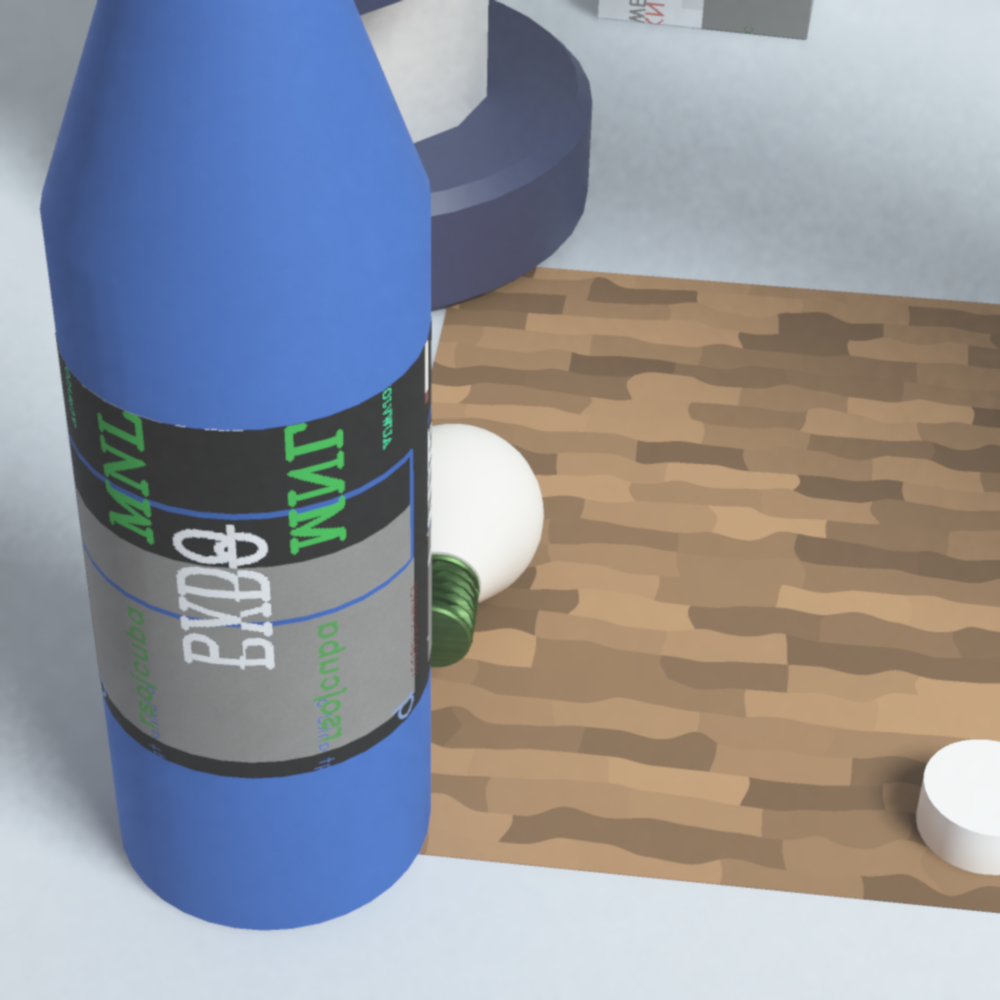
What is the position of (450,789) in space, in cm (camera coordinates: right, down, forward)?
(-1.0, 5.7, 43.2)

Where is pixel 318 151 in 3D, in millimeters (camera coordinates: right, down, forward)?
(-26, -50, 314)

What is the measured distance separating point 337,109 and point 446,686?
16.9 centimetres

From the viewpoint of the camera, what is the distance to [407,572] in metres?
0.369

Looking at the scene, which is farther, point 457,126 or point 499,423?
point 457,126

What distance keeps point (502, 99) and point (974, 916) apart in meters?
0.262

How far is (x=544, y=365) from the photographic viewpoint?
0.544 m

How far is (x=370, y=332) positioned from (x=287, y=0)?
2.04 inches

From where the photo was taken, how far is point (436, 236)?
54.2cm

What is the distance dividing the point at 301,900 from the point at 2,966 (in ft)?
0.180

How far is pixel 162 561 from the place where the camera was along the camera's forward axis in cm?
35.1

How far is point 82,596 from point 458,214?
0.454 feet

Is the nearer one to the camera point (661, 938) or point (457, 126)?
point (661, 938)

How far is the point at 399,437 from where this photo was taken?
0.349 meters

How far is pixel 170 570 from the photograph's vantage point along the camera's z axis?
351 mm

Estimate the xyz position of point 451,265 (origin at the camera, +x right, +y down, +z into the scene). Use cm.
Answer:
(-1.2, -5.9, 55.0)

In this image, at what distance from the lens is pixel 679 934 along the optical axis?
0.405 m

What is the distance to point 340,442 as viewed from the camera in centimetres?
33.9

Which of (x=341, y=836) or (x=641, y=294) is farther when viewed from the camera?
(x=641, y=294)

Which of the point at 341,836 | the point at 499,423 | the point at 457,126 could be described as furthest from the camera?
the point at 457,126

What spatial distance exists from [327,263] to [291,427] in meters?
0.028

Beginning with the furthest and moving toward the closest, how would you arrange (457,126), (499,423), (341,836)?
1. (457,126)
2. (499,423)
3. (341,836)

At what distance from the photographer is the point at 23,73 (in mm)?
655
